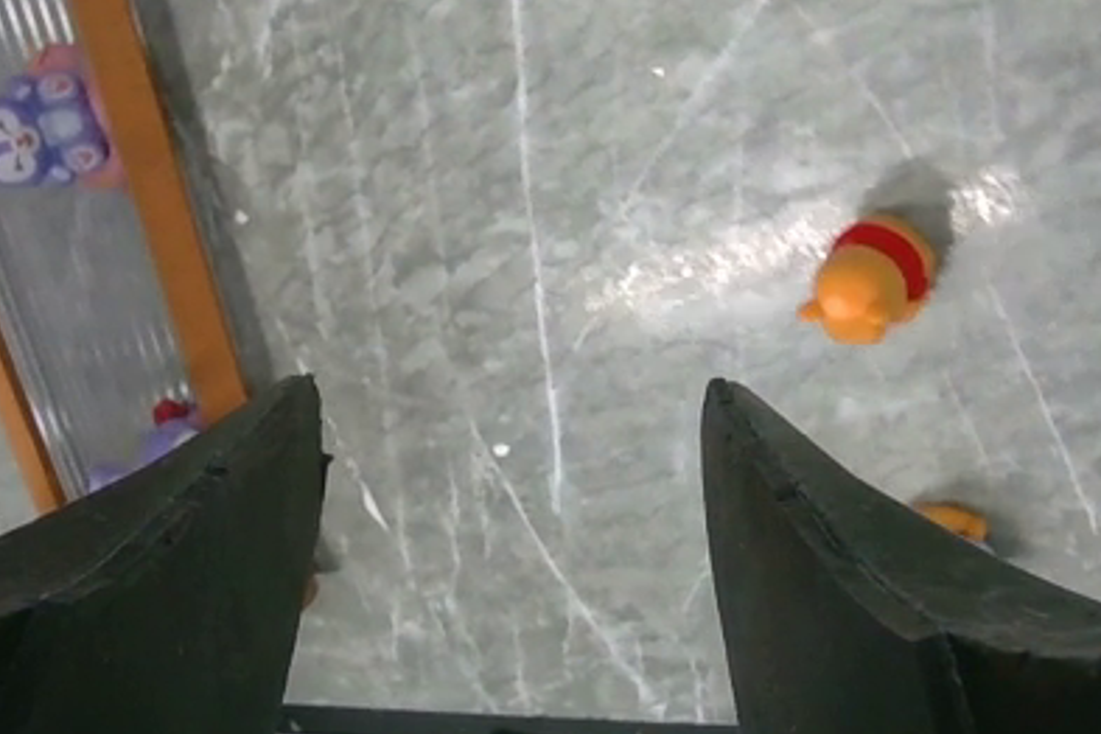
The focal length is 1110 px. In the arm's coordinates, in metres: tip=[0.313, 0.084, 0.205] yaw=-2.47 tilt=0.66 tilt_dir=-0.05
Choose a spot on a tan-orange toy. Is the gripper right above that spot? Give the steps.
Tan-orange toy: pixel (872, 284)
Spot straight below the gripper: (895, 65)
Offset right in the image ≈ 0.010 m (measured in the arm's xy plane; from this camera angle, the point appears left of the landing spot)
Offset up in the image ≈ -0.047 m
Image right, in the arm's axes = (cos(yaw), sin(yaw)) = (cos(-2.47), sin(-2.47)) = (-0.783, -0.622)
Image up, in the arm's axes = (-sin(yaw), cos(yaw)) = (0.622, -0.783)
Move = offset right × image right + offset up × image up = 0.010 × (-0.783, -0.622) + (-0.047) × (0.622, -0.783) = (-0.037, 0.031) m
Goal = tip + move = (0.313, 0.084) + (-0.037, 0.031) = (0.276, 0.115) m
Distance to move = √((-0.037)² + 0.031²) = 0.048 m
Lined up (within 0.02 m)? 0.048 ≥ 0.02, so no
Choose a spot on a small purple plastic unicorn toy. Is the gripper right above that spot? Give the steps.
Small purple plastic unicorn toy: pixel (37, 135)
Spot straight below the gripper: (895, 65)
Offset right in the image ≈ -0.318 m
Offset up in the image ≈ -0.060 m
Image right, in the arm's axes = (cos(yaw), sin(yaw)) = (cos(-2.47), sin(-2.47)) = (-0.783, -0.622)
Image up, in the arm's axes = (-sin(yaw), cos(yaw)) = (0.622, -0.783)
Move = offset right × image right + offset up × image up = -0.318 × (-0.783, -0.622) + (-0.060) × (0.622, -0.783) = (0.212, 0.245) m
Goal = tip + move = (0.313, 0.084) + (0.212, 0.245) = (0.525, 0.329) m
Distance to move = √(0.212² + 0.245²) = 0.324 m
Lined up (within 0.02 m)? 0.324 ≥ 0.02, so no
